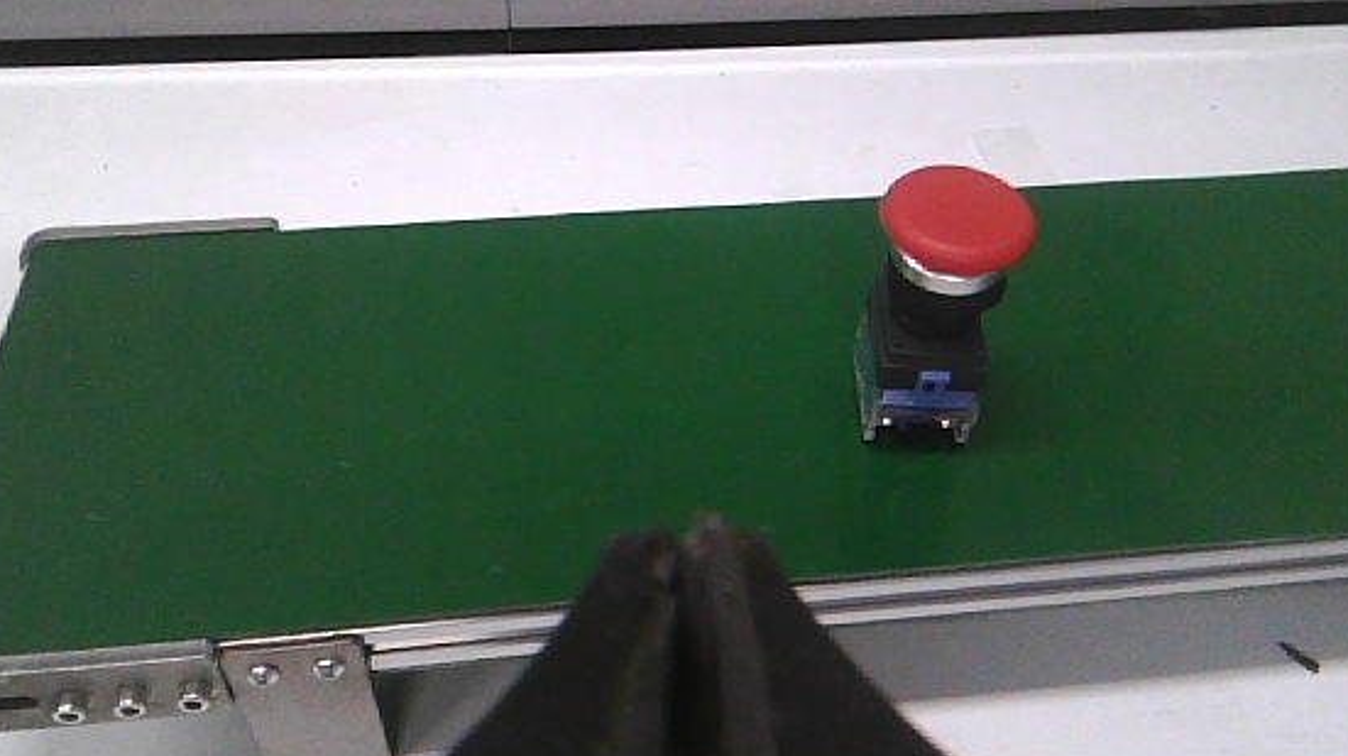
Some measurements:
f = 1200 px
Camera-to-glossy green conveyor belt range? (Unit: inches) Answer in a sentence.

From the viewpoint of this photo, the glossy green conveyor belt is 13.3 inches away.

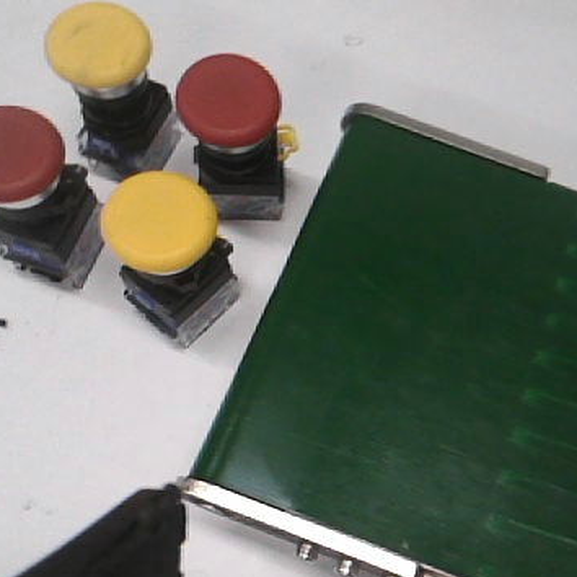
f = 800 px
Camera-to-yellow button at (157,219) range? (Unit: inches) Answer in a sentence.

From the viewpoint of this photo, the yellow button at (157,219) is 10.7 inches away.

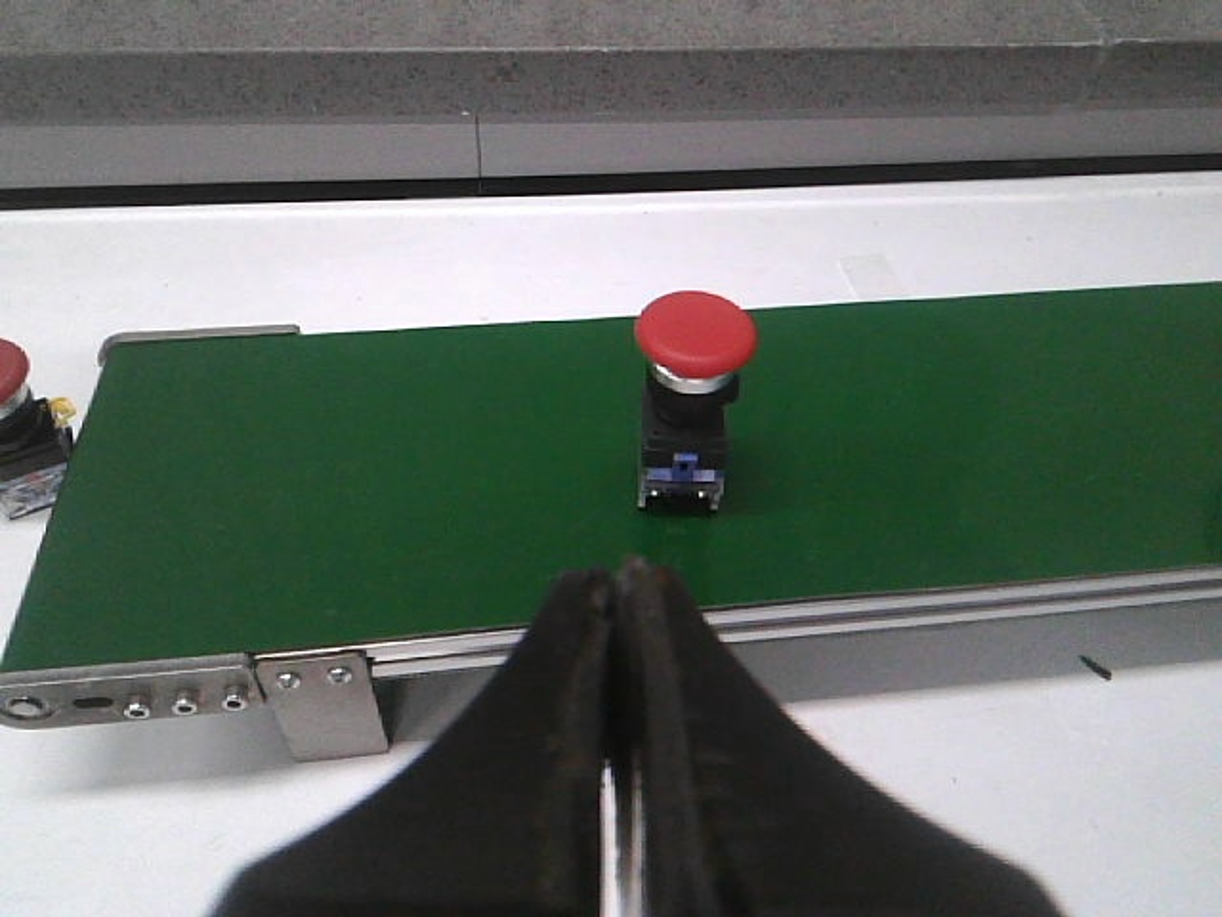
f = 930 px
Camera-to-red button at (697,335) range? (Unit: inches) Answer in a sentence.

From the viewpoint of this photo, the red button at (697,335) is 11.5 inches away.

